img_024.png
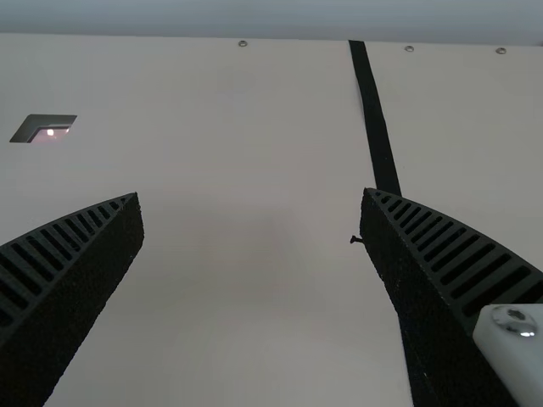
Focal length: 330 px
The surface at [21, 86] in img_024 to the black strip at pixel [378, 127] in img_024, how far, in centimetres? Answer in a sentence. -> Measured point to point, the surface at [21, 86] in img_024 and the black strip at pixel [378, 127] in img_024 are 47.4 centimetres apart.
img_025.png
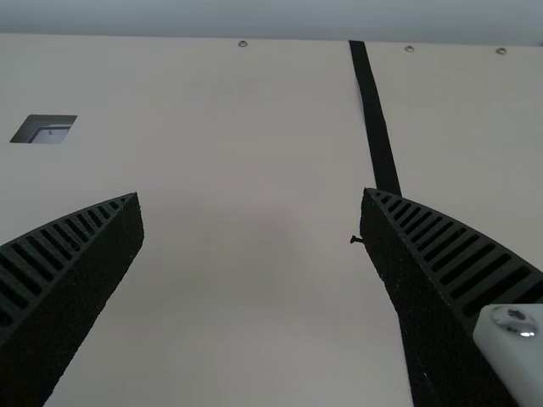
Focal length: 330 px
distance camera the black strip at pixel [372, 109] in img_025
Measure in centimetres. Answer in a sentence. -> The z-distance from the camera to the black strip at pixel [372, 109] in img_025 is 41.7 centimetres.
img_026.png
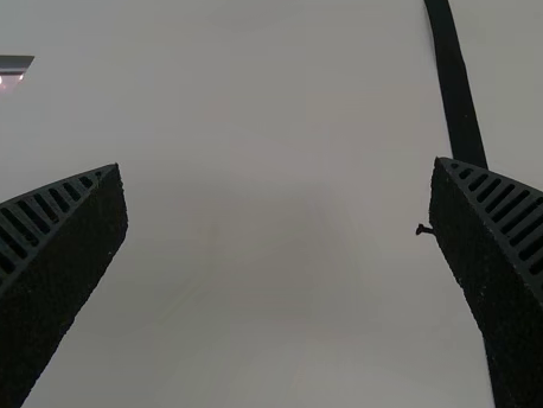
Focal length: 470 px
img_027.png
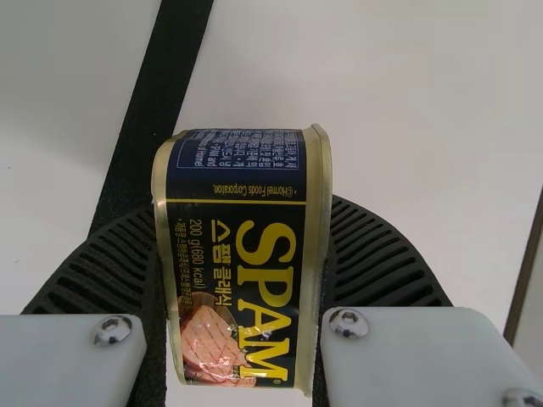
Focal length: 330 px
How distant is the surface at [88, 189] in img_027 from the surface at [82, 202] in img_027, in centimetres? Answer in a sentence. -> The segment joining the surface at [82, 202] in img_027 and the surface at [88, 189] in img_027 has a length of 0.7 centimetres.
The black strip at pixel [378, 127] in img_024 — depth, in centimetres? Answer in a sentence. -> The camera sees the black strip at pixel [378, 127] in img_024 at a depth of 39.7 centimetres.
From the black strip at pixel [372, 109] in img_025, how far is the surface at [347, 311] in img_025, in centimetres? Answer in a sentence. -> Measured point to point, the black strip at pixel [372, 109] in img_025 and the surface at [347, 311] in img_025 are 26.1 centimetres apart.
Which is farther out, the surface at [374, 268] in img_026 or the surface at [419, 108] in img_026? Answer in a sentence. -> Of the surface at [374, 268] in img_026 and the surface at [419, 108] in img_026, the camera is farther from the surface at [419, 108] in img_026.
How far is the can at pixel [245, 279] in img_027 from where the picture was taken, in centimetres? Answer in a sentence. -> The estimated depth of the can at pixel [245, 279] in img_027 from the camera is 9.4 centimetres.
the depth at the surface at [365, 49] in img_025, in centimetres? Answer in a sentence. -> The surface at [365, 49] in img_025 is at a depth of 50.3 centimetres.
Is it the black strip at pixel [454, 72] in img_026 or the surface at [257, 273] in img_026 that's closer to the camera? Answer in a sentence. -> Comparing how far the black strip at pixel [454, 72] in img_026 and the surface at [257, 273] in img_026 are from the camera, the nearer is the surface at [257, 273] in img_026.
